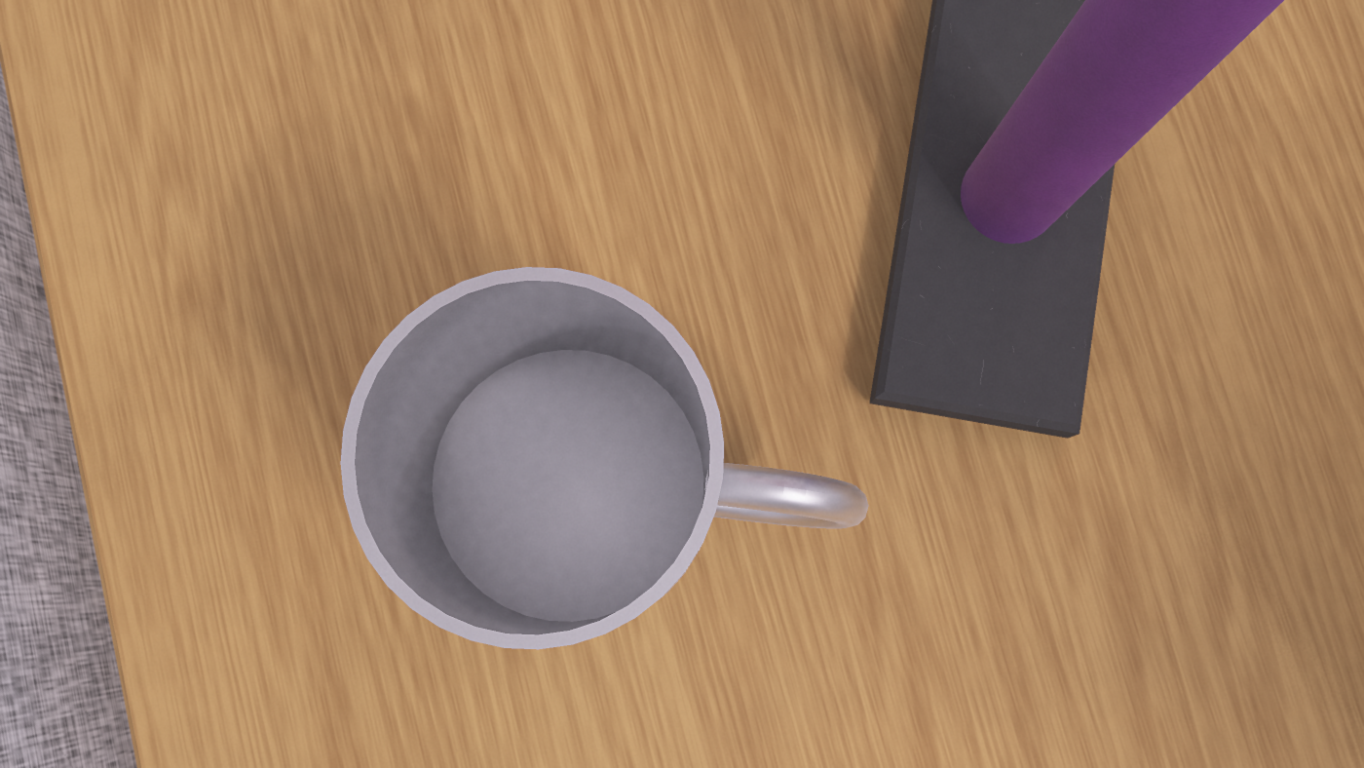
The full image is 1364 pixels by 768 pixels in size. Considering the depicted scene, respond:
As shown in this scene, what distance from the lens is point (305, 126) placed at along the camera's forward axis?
377mm

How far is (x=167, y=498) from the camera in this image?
36.1cm

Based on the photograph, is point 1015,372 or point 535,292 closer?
point 535,292

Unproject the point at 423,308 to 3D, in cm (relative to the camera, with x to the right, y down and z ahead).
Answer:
(-5.6, -1.6, 27.8)

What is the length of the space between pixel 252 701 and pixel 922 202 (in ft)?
0.763

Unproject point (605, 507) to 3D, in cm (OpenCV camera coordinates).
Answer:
(-2.1, 3.4, 35.6)

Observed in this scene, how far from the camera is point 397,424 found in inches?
12.08

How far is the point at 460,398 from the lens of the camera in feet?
1.168

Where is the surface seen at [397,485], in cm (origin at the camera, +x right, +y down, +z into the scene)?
(-7.0, 2.5, 31.3)

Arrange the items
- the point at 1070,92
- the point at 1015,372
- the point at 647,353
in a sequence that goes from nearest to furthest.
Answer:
the point at 1070,92 < the point at 647,353 < the point at 1015,372

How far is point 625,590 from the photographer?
35.3 cm

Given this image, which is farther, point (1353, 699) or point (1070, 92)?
point (1353, 699)

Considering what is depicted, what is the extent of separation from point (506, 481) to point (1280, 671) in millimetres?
222

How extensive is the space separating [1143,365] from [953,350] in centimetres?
6.0

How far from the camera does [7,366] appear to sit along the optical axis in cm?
43.5

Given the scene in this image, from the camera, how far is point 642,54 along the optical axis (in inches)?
14.99

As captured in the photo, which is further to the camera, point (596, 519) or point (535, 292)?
point (596, 519)

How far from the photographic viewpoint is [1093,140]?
0.274 meters

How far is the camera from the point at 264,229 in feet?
1.223

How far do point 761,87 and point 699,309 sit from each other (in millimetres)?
70

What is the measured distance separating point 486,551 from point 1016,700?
153 millimetres

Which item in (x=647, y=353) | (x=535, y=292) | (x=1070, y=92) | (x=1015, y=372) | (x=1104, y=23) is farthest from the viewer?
(x=1015, y=372)

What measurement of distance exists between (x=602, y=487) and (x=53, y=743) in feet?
0.656
